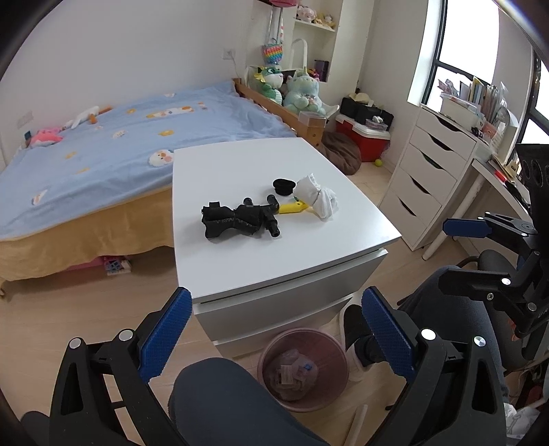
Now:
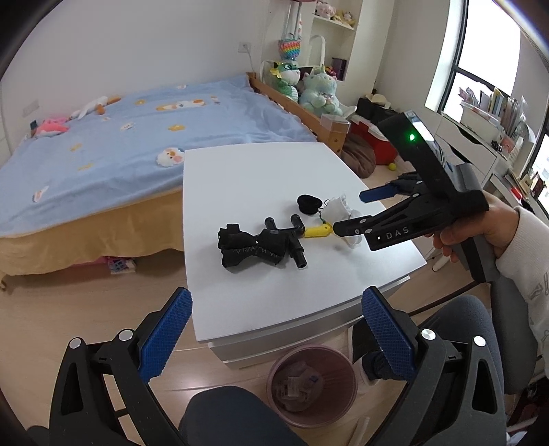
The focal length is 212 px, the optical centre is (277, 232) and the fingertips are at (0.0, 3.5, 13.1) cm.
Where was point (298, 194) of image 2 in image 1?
[274, 178]
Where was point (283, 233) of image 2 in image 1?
[257, 207]
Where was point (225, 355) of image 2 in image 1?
[213, 331]
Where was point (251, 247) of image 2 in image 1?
[229, 218]
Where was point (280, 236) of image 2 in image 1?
[254, 209]
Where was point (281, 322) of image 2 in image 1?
[259, 284]
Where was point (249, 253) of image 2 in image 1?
[227, 223]
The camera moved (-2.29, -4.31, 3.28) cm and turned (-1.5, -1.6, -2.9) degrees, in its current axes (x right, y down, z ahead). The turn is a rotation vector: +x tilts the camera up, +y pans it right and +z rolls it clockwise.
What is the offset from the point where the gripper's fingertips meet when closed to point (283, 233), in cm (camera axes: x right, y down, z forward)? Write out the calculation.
Match in image 1: (257, 207)
Lens distortion: small
Corrected for the turn = (257, 207) rotated by (1.5, 1.6, 2.9) degrees = (264, 201)
Parallax in y = 201 − 233 = -32 px
Pixels from centre = 201 − 232 = -31 px
Depth = (focal length × move down − pixels from centre × move ahead) / parallax = (212 × (-4.31) − (-31) × 3.28) / (-32) = (-913.72 − (-101.68)) / (-32) = -812.04 / (-32) = 25.4 cm
Right of the camera = (x − centre x) × depth / focal length = (283 − 277) × 25.4 / 212 = 0.7 cm
Down from the camera = (y − centre y) × depth / focal length = (233 − 232) × 25.4 / 212 = 0.1 cm
Offset = (right, down, depth) − fingertips = (0.7, 0.1, 25.4) − (0.0, 3.5, 13.1) = (0.7, -3.4, 12.3) cm
Between the fingers? no
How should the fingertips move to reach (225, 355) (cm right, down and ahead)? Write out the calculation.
Match in image 1: (213, 331)
Lens distortion: too large to triangulate
Depth by eye ≈ 28.1 cm
Right of the camera ≈ -7.9 cm
Down from the camera ≈ 18.9 cm
Offset = (right, down, depth) − fingertips = (-7.9, 18.9, 28.1) − (0.0, 3.5, 13.1) = (-7.9, 15.4, 15.0) cm
Between the fingers? no
